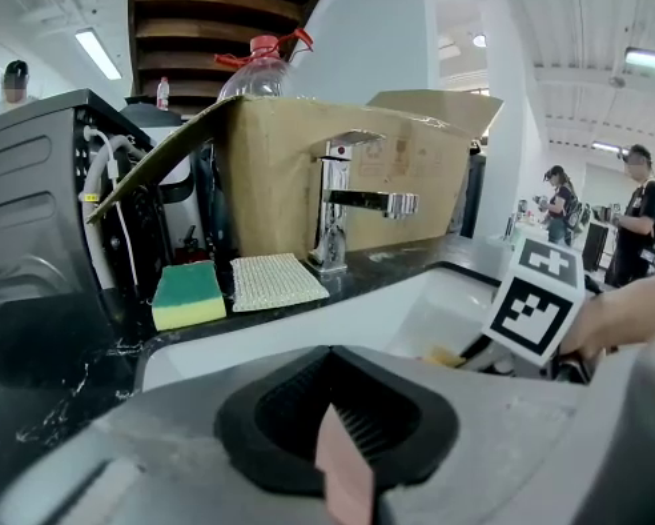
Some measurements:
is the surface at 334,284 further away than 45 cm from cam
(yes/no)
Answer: No
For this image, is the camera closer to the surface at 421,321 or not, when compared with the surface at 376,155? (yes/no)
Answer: No
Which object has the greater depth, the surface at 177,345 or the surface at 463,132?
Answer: The surface at 463,132
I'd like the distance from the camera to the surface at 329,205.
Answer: 24.1 cm
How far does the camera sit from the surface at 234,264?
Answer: 24.4 cm
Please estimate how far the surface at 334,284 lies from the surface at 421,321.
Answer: 20.2 cm
